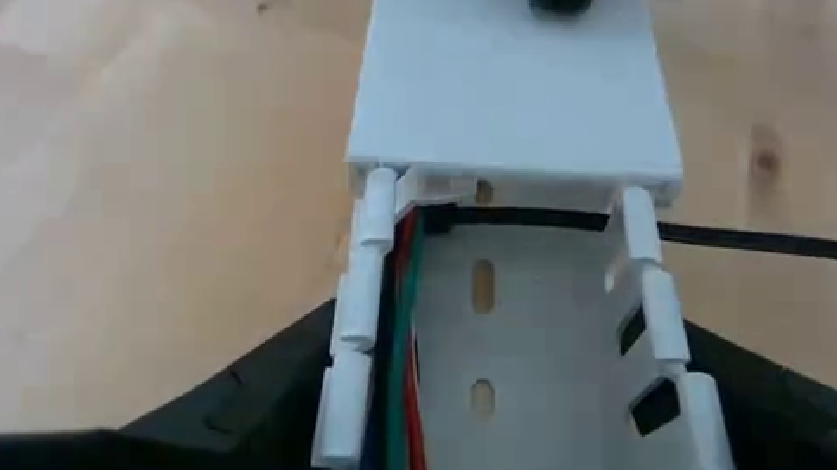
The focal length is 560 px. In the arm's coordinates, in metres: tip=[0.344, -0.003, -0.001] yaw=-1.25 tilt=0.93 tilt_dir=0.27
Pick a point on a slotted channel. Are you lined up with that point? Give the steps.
Slotted channel: pixel (530, 348)
Where the gripper would land if it went straight down: (488, 335)
Offset right in the picture ≈ 0.009 m
Offset up in the picture ≈ -0.003 m
Picture right, in the arm's axes = (cos(yaw), sin(yaw)) = (cos(-1.25), sin(-1.25)) = (0.315, -0.949)
Picture up, in the arm's axes = (-sin(yaw), cos(yaw)) = (0.949, 0.315)
Move = offset right × picture right + offset up × picture up = 0.009 × (0.315, -0.949) + (-0.003) × (0.949, 0.315) = (0.000, -0.009) m
Goal = tip + move = (0.344, -0.003) + (0.000, -0.009) = (0.344, -0.012) m
Length of the move = √(0.000² + (-0.009)²) = 0.009 m
Lined up (within 0.02 m)? 0.009 < 0.02, so yes
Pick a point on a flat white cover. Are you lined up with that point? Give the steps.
Flat white cover: pixel (512, 78)
Where the gripper would land if it went straight down: (488, 335)
Offset right in the picture ≈ 0.001 m
Offset up in the picture ≈ 0.032 m
Picture right, in the arm's axes = (cos(yaw), sin(yaw)) = (cos(-1.25), sin(-1.25)) = (0.315, -0.949)
Picture up, in the arm's axes = (-sin(yaw), cos(yaw)) = (0.949, 0.315)
Move = offset right × picture right + offset up × picture up = 0.001 × (0.315, -0.949) + 0.032 × (0.949, 0.315) = (0.031, 0.009) m
Goal = tip + move = (0.344, -0.003) + (0.031, 0.009) = (0.375, 0.006) m
Length of the move = √(0.031² + 0.009²) = 0.032 m
Lined up (within 0.02 m)? 0.032 ≥ 0.02, so no
